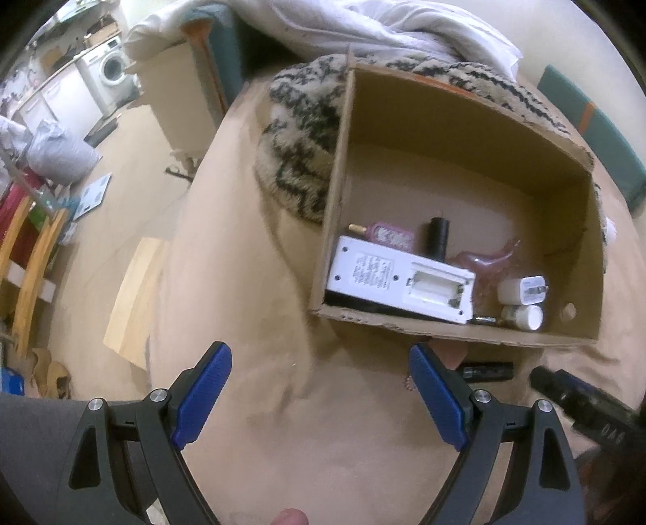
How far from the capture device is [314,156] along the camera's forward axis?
0.219m

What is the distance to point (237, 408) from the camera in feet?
0.589

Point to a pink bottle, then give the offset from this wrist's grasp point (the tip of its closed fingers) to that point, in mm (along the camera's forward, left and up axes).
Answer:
[390,234], offset (88, -64, 72)

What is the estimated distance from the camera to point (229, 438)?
0.553 ft

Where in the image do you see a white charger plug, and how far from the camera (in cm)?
(522, 290), 18.0 cm

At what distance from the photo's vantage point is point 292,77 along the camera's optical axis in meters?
0.312

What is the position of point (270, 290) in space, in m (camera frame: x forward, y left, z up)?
(0.220, 0.044, -0.014)

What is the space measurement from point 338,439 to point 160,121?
101.4 cm

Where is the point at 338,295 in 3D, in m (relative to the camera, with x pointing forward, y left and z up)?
(0.194, -0.014, -0.016)

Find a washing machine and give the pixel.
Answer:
(113, 66)

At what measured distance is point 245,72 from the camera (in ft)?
1.235

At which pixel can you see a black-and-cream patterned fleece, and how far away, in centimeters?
(299, 133), 21.9 centimeters

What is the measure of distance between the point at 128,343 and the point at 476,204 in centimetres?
79.3

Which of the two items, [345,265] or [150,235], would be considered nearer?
[345,265]

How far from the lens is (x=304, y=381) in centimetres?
19.0

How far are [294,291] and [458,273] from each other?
14.2 centimetres

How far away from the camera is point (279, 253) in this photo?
233mm

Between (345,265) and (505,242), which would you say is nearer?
(345,265)

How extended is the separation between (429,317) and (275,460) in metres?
0.175

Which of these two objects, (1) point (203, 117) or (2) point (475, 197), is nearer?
(2) point (475, 197)

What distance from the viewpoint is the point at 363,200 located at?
235 mm

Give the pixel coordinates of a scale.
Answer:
[93, 194]

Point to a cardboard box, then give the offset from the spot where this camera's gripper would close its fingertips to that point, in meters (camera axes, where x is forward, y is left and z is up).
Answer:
(465, 133), offset (0.048, -0.138, 0.169)
